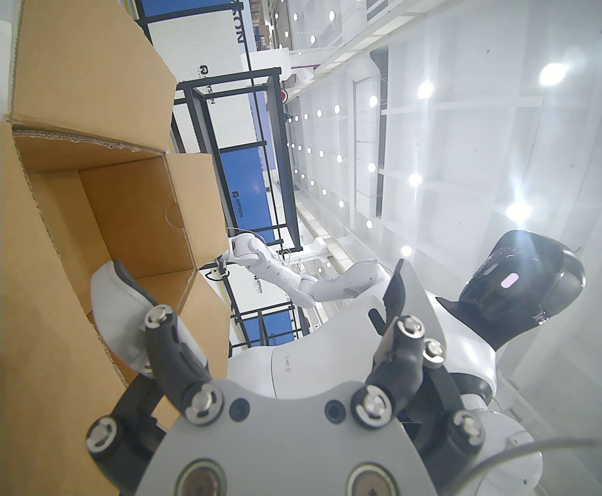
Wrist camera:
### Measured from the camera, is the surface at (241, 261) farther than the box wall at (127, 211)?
Yes.

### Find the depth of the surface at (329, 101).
~23.1 feet.

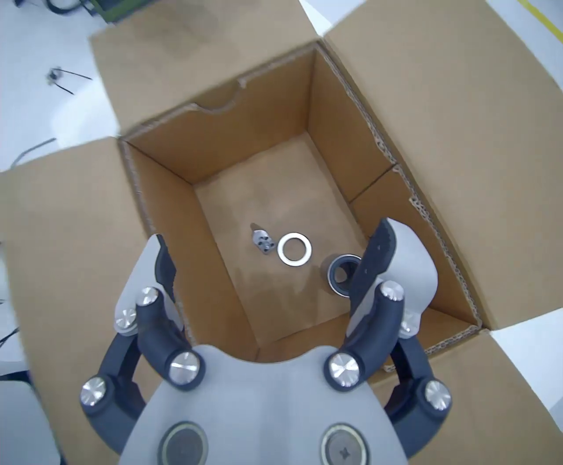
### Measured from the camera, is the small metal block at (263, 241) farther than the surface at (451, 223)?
Yes.

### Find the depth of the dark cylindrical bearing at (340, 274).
~1.1 feet.

